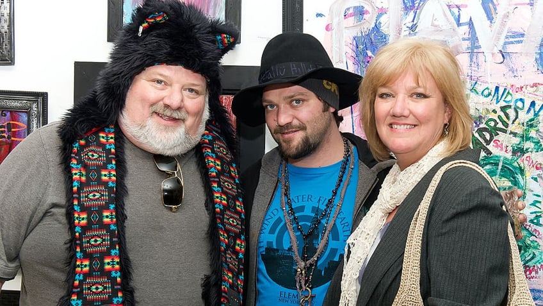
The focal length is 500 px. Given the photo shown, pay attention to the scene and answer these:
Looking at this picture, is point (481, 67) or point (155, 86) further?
point (481, 67)

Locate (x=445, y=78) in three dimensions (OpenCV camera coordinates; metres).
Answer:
(0.53, -0.23, 1.51)

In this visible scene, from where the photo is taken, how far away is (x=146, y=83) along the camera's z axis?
74.3 inches

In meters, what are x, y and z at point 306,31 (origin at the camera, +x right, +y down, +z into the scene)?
(0.17, -0.59, 2.41)

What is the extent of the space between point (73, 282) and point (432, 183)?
1220mm

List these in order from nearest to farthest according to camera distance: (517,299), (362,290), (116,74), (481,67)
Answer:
(517,299) < (362,290) < (116,74) < (481,67)

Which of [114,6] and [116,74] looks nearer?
[116,74]

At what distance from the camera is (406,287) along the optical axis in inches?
52.6

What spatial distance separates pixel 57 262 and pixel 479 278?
136 centimetres

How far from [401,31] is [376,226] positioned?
1135 millimetres

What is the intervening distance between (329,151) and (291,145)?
18 centimetres

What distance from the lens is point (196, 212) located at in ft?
6.48

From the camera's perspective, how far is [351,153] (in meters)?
2.20

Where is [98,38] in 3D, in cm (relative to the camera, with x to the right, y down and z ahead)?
(-85, -57, 246)

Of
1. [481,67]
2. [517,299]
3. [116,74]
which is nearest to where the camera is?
[517,299]

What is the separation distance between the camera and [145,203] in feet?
6.16

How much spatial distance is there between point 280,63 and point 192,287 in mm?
973

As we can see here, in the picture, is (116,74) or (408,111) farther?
(116,74)

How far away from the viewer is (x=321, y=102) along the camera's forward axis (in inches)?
86.2

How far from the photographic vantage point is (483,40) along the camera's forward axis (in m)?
2.29

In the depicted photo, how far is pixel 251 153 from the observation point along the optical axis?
2582mm

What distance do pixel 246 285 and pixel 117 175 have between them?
0.73 metres

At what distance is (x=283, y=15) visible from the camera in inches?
95.6
